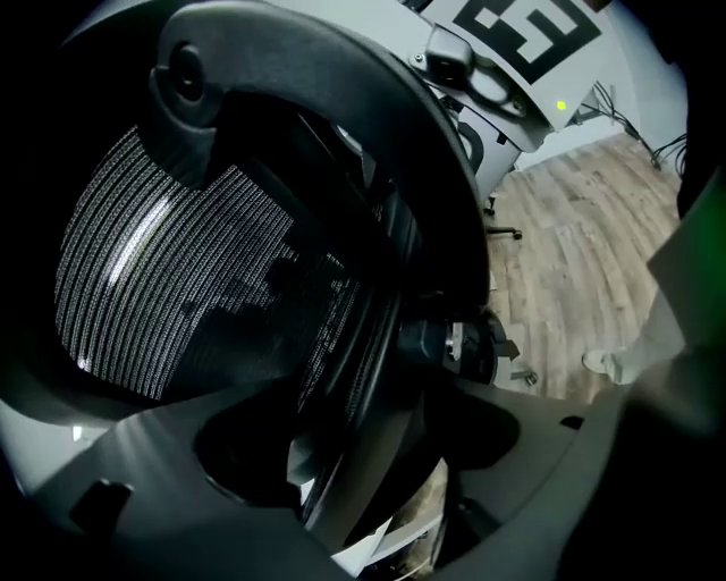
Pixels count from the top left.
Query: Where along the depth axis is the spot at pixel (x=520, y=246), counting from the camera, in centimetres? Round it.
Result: 91 centimetres.
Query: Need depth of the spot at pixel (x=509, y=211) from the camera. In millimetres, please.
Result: 1062 millimetres.
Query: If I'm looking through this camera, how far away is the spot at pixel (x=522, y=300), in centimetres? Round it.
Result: 79 centimetres.
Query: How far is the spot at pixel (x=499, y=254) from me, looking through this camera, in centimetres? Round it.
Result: 103 centimetres.
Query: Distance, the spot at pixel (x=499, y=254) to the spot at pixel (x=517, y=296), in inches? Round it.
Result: 14 inches.
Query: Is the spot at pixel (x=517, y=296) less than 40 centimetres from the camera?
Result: No.
